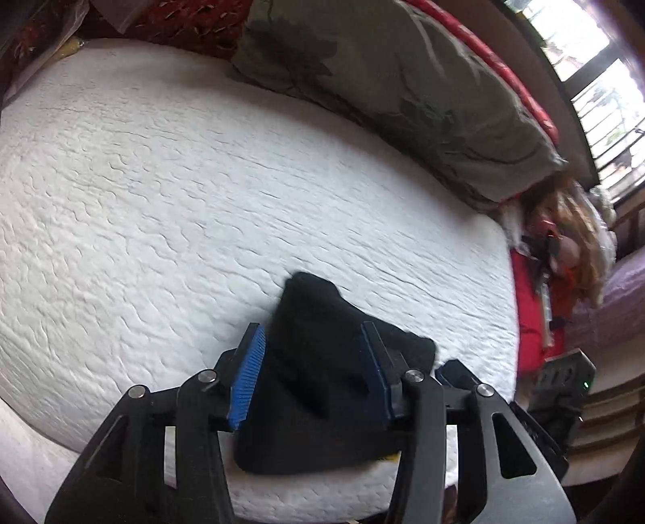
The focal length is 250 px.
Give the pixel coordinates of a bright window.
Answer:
(597,81)

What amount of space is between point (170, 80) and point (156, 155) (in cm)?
17.0

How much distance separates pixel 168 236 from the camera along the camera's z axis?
7.35 inches

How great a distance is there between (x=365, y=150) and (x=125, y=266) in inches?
13.90

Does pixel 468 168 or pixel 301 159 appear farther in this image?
pixel 468 168

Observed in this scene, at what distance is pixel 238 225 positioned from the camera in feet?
0.713

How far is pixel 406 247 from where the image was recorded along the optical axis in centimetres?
31.2

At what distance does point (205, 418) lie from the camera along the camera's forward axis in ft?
0.188

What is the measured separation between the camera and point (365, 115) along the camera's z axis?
1.227 ft

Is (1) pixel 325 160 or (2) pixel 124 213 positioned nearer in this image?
(2) pixel 124 213

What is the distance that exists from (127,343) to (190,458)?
151 mm

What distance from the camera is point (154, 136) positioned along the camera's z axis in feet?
0.681

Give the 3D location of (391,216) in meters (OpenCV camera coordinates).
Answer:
(0.108, -0.065, 0.318)

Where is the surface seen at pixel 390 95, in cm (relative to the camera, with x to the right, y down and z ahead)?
(12.6, -27.1, 31.6)

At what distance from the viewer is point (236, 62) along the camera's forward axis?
0.972ft

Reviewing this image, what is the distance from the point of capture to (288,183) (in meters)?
0.260

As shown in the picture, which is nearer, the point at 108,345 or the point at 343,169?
the point at 108,345

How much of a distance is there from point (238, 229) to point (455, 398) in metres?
0.204
